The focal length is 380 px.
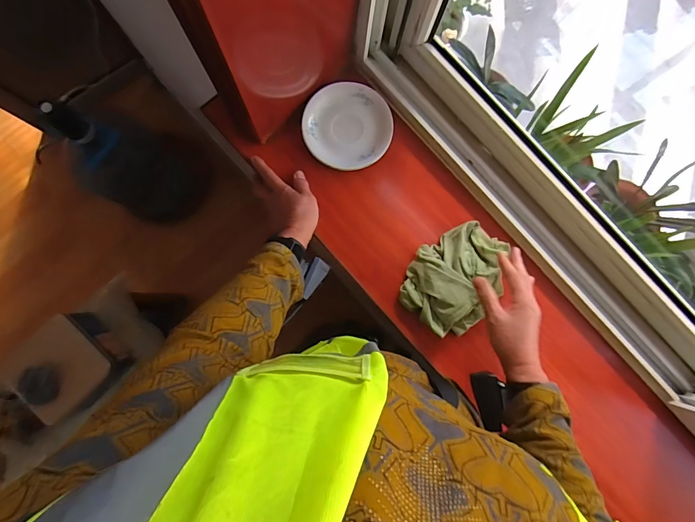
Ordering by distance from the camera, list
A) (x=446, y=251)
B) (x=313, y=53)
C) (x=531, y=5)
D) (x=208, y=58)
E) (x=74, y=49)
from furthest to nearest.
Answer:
(x=531, y=5), (x=74, y=49), (x=313, y=53), (x=446, y=251), (x=208, y=58)

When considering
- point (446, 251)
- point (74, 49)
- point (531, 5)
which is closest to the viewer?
point (446, 251)

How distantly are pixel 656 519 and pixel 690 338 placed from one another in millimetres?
341

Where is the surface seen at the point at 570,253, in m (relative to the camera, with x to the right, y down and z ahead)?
(0.357, -0.012, 0.600)

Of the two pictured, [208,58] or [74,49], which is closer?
[208,58]

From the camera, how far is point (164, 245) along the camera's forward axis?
1.473 meters

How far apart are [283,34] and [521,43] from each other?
1.288 meters

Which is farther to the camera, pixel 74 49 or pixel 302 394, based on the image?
pixel 74 49

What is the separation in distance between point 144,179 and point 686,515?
1.647 metres

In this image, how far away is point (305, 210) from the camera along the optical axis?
560 mm

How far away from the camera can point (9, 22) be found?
44.51 inches

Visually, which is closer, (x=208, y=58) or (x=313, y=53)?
(x=208, y=58)

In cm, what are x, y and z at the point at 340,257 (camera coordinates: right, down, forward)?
(-1.2, -0.6, 61.4)

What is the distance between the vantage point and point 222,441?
223 mm

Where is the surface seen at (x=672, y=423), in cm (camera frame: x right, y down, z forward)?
(53.9, 26.9, 62.2)

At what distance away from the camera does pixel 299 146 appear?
0.609 m

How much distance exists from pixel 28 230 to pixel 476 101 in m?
1.617

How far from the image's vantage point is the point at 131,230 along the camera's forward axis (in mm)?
1418

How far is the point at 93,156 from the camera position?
102.3 cm

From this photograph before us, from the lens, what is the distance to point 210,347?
35.7 centimetres

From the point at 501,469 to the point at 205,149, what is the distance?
4.399ft

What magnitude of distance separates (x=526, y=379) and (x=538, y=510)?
22.2 centimetres

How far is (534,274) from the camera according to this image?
62.1 centimetres
